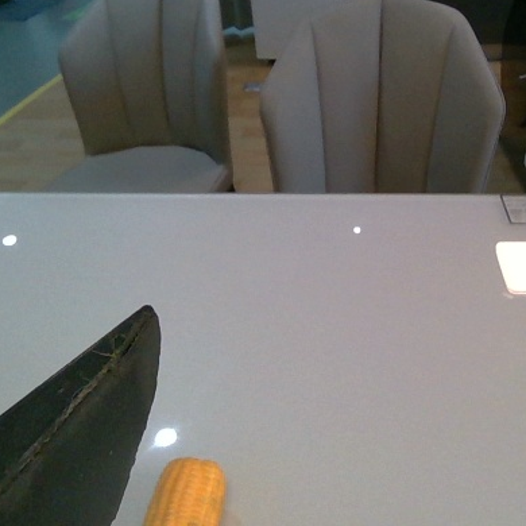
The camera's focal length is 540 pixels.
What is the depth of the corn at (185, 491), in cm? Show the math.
Physical size ≈ 5.0 cm
Edge pixels: (154, 491), (225, 491)
Apparent size = 225 − 154 = 71 px
Depth = focal length × physical size / apparent size = 540 × 5.0 / 71 = 38.0 cm
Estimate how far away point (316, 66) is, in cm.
101.1
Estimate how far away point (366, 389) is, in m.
0.522
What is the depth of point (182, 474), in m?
0.386
